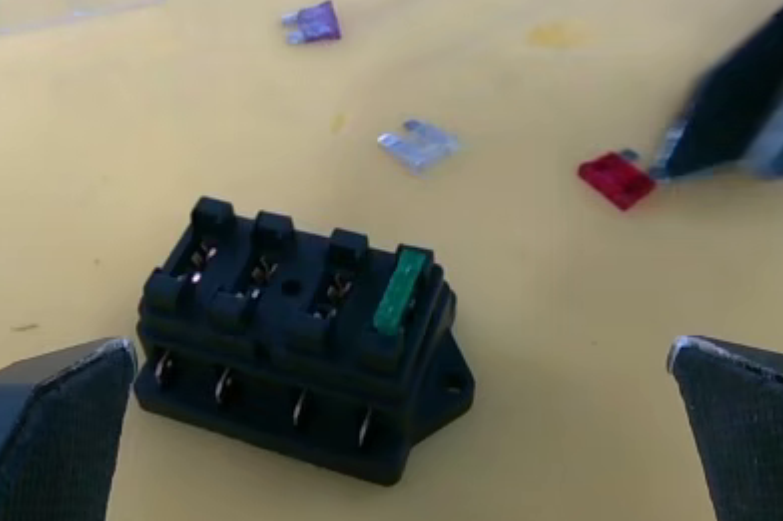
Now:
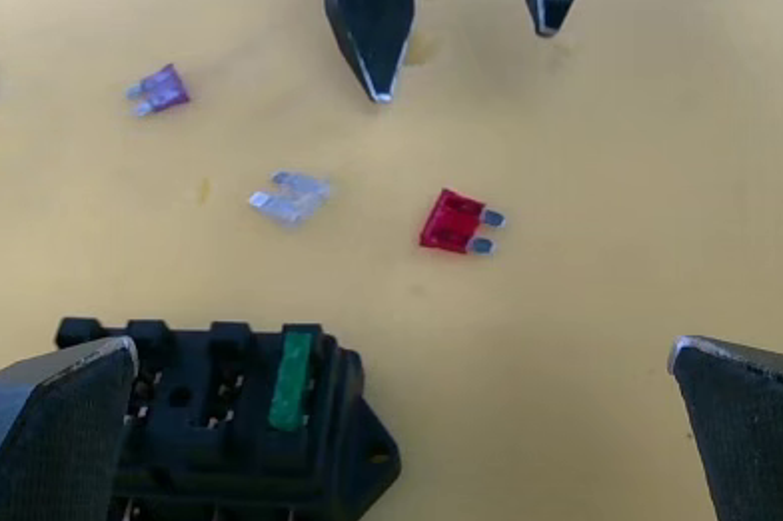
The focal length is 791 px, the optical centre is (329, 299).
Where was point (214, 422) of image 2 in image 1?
[319, 314]
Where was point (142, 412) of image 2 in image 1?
[255, 294]
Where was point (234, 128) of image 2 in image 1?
[378, 71]
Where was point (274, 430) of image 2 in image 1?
[375, 331]
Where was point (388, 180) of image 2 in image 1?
[514, 148]
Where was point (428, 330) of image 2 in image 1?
[524, 290]
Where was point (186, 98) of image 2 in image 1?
[338, 35]
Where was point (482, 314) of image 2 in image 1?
[578, 287]
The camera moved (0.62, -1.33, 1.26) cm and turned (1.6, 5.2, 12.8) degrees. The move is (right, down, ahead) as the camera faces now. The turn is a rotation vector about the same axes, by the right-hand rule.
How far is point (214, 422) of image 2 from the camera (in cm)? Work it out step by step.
In image 1: (319, 314)
Lens distortion: small
With the camera's turn undone = (319, 314) rotated by (-1.6, -5.2, -12.8) degrees = (254, 346)
Disparity in y = 346 - 422 = -76 px
Pixels from centre = 346 - 299 = 47 px
Depth = (focal length * move down - pixels from centre * move ahead) / disparity = (791 * (-1.33) - 47 * 1.26) / (-76) = (-1052.03 - 59.22) / (-76) = -1111.25 / (-76) = 14.6 cm
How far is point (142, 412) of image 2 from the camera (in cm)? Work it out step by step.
In image 1: (255, 294)
Lens distortion: small
With the camera's turn undone = (255, 294) rotated by (-1.6, -5.2, -12.8) degrees = (186, 341)
Disparity in y = 341 - 412 = -71 px
Pixels from centre = 341 - 299 = 42 px
Depth = (focal length * move down - pixels from centre * move ahead) / disparity = (791 * (-1.33) - 42 * 1.26) / (-71) = (-1052.03 - 52.92) / (-71) = -1104.95 / (-71) = 15.6 cm
